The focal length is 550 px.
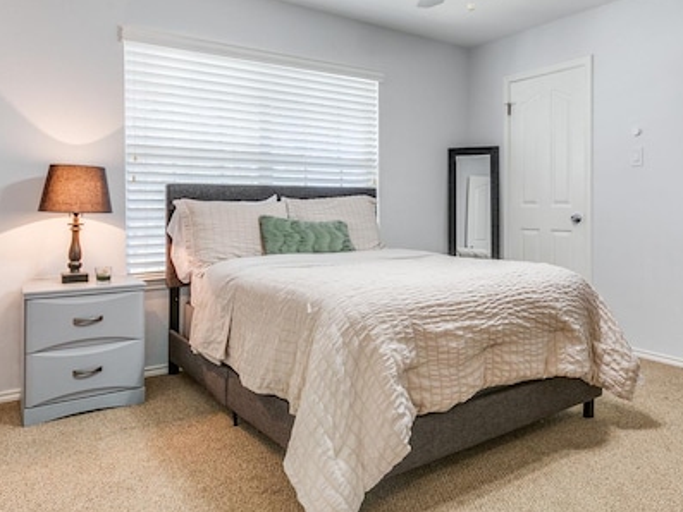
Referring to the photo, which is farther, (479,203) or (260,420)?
(479,203)

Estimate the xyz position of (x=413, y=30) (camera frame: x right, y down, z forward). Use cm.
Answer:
(60, -186, 437)

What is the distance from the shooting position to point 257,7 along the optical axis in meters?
3.76

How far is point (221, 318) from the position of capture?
272 centimetres

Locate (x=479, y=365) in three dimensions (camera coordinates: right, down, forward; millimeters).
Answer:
(534, 418, 2098)

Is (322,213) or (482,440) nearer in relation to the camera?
(482,440)

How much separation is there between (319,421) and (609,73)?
3.29 m

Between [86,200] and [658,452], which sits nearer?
[658,452]

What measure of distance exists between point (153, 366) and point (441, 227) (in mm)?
2557

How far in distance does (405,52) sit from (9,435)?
12.0 ft

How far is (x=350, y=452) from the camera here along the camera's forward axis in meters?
1.78

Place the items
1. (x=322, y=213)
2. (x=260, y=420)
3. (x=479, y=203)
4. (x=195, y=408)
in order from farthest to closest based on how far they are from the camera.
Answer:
1. (x=479, y=203)
2. (x=322, y=213)
3. (x=195, y=408)
4. (x=260, y=420)

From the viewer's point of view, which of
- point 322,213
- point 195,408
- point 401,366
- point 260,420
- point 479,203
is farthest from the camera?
point 479,203

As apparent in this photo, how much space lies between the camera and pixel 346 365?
6.00 ft

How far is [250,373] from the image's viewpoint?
234 cm

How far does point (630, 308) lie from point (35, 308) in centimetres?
357

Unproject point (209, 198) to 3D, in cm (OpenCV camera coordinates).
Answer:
(-83, -38, 363)

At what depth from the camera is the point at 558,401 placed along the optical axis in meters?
2.42

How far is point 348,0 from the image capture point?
148 inches

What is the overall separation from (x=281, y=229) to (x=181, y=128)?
3.13 feet

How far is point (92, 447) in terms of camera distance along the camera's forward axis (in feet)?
8.35

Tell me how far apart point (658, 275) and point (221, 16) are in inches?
133

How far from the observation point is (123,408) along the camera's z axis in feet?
9.87
